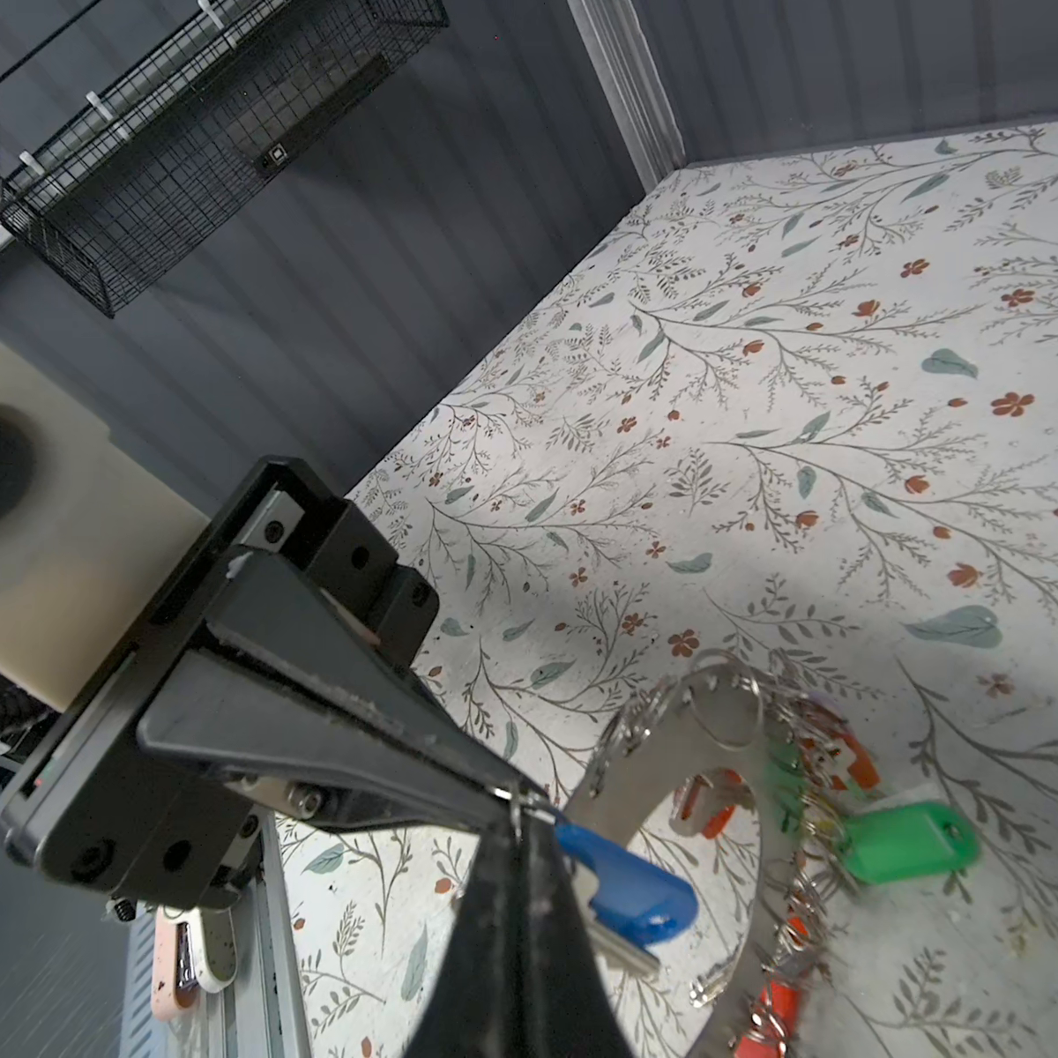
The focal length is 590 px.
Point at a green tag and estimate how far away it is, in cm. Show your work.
Pixel: (919, 839)
Edges: (841, 853), (975, 831)
Size in the image = √((975 - 841)² + (853 - 831)²) = 136 px
Physical size ≈ 4.5 cm
Depth = focal length × physical size / size in the image = 590 × 4.5 / 136 = 19.5 cm
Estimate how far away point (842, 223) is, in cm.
47.5
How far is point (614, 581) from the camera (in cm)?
37.8
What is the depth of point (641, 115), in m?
0.74
